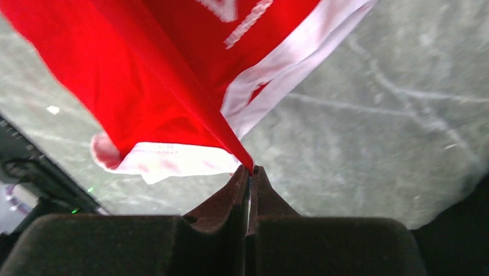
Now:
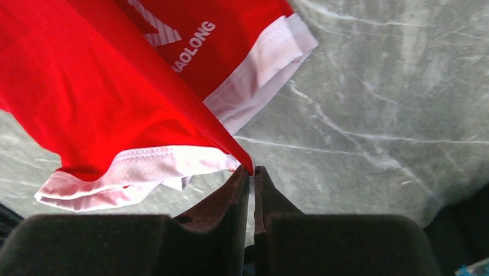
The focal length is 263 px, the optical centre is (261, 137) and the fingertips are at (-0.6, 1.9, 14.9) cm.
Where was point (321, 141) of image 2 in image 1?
[372, 100]
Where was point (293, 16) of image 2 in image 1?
out of view
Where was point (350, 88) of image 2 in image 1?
[406, 43]
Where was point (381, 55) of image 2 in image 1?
[440, 8]
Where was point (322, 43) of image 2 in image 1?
out of view
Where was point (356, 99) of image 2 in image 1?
[411, 54]
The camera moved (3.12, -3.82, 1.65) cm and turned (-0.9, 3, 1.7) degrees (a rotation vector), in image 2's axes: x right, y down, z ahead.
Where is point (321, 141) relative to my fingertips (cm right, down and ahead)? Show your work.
Match in image 1: (372, 100)
Lens distortion: small
With the camera's turn undone = (372, 100) rotated by (0.9, -3, -1.7) degrees = (355, 94)
Parallax in y = 94 - 141 = -47 px
Pixels from centre = 94 - 137 = -43 px
Depth = (focal length * move down - pixels from centre * move ahead) / parallax = (263 * (-3.82) - (-43) * 1.65) / (-47) = (-1004.66 - (-70.95)) / (-47) = -933.71 / (-47) = 19.9 cm
Right of the camera = (x - centre x) * depth / focal length = (321 - 261) * 19.9 / 263 = 4.5 cm
Down from the camera = (y - centre y) * depth / focal length = (141 - 137) * 19.9 / 263 = 0.3 cm
Offset = (right, down, depth) - fingertips = (4.5, 0.3, 19.9) - (-0.6, 1.9, 14.9) = (5.1, -1.6, 5.0) cm
Would the fingertips close on that exact spot? no
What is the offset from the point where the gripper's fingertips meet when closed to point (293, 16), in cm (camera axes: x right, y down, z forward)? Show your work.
Match in image 1: out of view, so can't triangulate
Depth by eye ≈ 13.2 cm
Right of the camera = (x - centre x) * depth / focal length = (293 - 261) * 13.2 / 263 = 1.6 cm
Down from the camera = (y - centre y) * depth / focal length = (16 - 137) * 13.2 / 263 = -6.1 cm
Offset = (right, down, depth) - fingertips = (1.6, -6.1, 13.2) - (-0.6, 1.9, 14.9) = (2.2, -8.0, -1.7) cm
Would the fingertips close on that exact spot? no
